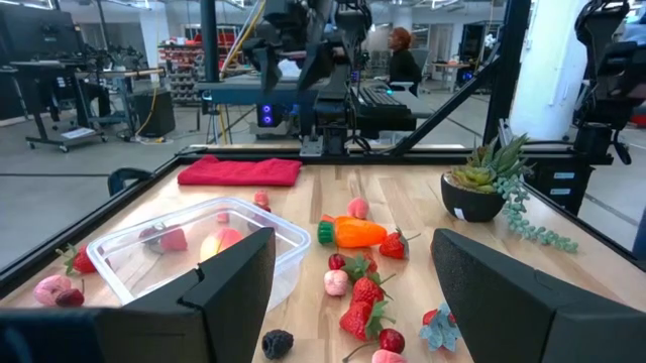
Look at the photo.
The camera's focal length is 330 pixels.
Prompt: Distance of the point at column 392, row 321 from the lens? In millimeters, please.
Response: Approx. 320 millimeters

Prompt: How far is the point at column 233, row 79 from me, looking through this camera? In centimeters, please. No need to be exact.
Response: Approx. 116 centimeters

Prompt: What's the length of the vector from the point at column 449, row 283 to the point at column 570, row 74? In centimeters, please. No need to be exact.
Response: Approx. 344 centimeters

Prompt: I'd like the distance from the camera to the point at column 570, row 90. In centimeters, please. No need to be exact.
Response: Approx. 276 centimeters

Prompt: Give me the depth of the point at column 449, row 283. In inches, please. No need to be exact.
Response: Approx. 4 inches

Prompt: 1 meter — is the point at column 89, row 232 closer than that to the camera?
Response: Yes

